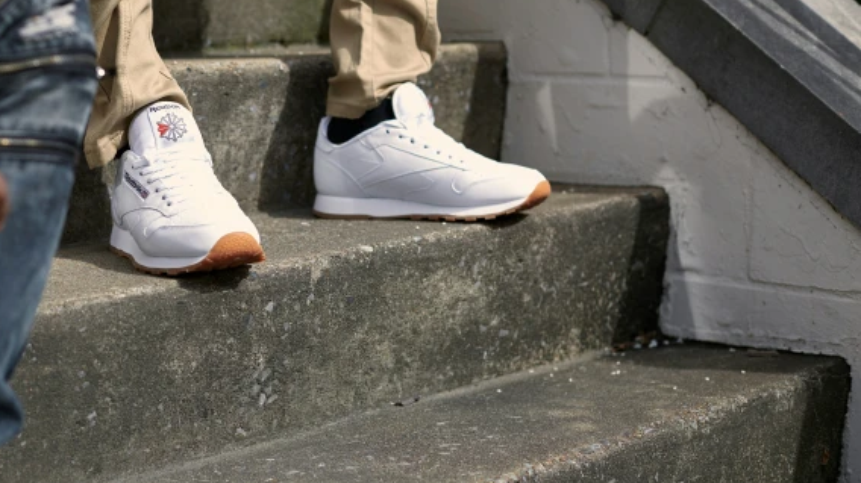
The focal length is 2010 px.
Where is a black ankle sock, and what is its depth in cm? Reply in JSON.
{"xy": [360, 124], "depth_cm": 235.8}
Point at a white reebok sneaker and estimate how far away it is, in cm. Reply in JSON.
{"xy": [416, 171], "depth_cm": 229.3}
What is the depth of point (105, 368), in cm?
191.2
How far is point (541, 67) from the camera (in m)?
2.684
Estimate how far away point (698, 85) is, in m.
2.495
